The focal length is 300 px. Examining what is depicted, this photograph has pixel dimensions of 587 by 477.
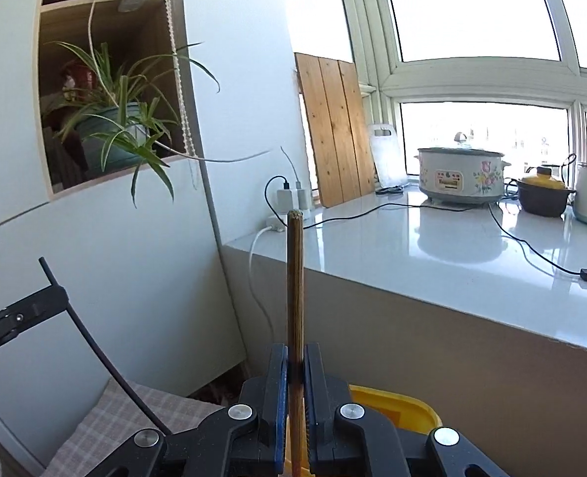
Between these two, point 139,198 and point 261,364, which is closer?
point 139,198

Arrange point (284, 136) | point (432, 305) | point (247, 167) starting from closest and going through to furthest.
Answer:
1. point (432, 305)
2. point (247, 167)
3. point (284, 136)

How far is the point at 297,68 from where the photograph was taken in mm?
718

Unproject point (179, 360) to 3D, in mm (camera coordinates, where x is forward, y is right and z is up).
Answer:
(611, -259, -268)

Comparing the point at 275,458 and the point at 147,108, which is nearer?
the point at 275,458

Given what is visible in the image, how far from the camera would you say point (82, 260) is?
17.69 inches

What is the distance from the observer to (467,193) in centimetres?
67.7

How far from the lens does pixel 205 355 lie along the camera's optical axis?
662mm

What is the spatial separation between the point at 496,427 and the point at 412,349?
0.172m

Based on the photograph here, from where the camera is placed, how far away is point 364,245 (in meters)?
0.535

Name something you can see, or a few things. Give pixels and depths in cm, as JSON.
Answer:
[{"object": "yellow tub", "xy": [392, 408], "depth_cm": 26.2}, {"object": "checked cloth", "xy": [112, 418], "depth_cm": 40.2}, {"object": "white counter", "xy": [474, 262], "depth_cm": 41.2}, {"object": "brown pot", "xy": [542, 195], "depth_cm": 57.9}, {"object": "brown wooden chopstick", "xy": [295, 285], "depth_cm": 10.0}, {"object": "slow cooker", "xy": [458, 176], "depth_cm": 67.6}]

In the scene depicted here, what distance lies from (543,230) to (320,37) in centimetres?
86.7

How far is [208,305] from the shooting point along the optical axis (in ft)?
2.148

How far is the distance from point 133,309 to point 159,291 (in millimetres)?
67

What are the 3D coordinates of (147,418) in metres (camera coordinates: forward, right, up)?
(0.409, -0.253, -0.299)

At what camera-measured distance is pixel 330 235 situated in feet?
1.993

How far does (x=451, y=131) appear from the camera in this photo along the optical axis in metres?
0.926

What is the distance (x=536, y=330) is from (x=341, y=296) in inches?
10.73
